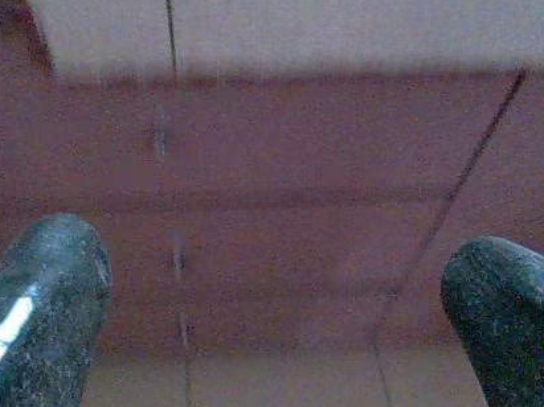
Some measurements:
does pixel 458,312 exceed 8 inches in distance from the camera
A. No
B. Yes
A. No

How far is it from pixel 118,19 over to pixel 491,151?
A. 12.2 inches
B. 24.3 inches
A. 12.2 inches

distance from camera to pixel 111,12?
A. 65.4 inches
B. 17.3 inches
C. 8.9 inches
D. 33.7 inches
C. 8.9 inches

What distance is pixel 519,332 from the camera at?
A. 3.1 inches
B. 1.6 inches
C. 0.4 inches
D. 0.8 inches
A. 3.1 inches

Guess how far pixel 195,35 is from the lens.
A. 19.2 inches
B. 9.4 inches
B. 9.4 inches

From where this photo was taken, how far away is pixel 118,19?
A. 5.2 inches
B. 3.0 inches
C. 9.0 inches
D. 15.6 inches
C. 9.0 inches

